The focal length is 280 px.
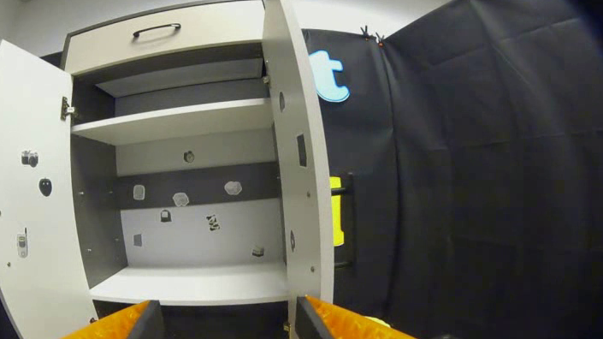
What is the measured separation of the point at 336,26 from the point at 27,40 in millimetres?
1849

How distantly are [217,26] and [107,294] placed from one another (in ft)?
2.53

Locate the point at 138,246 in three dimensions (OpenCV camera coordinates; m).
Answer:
(-0.478, 0.267, 0.689)

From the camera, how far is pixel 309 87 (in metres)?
0.27

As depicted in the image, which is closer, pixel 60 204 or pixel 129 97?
pixel 60 204

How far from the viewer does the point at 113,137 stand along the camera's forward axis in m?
0.59

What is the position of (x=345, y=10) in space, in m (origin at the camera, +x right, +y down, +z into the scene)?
(0.314, -0.988, 1.293)

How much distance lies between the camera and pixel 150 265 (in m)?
0.69

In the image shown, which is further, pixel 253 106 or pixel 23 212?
pixel 253 106

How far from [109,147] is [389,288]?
4.085 ft

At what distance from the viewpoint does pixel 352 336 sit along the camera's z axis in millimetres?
98

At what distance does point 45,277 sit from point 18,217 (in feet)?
0.51

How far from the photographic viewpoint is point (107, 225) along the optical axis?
599 mm

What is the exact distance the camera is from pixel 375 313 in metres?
1.05

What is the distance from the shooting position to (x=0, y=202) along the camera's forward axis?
23.7 centimetres

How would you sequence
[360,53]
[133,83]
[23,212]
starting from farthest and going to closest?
1. [360,53]
2. [133,83]
3. [23,212]

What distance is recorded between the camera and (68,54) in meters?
0.46

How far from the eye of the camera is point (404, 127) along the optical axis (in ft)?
3.63

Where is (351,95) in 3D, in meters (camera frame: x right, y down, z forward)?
(0.225, -0.351, 1.127)

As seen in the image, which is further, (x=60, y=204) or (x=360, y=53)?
(x=360, y=53)

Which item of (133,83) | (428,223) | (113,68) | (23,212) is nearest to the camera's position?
(23,212)

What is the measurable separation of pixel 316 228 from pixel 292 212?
0.433ft

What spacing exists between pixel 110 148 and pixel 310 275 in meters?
0.71
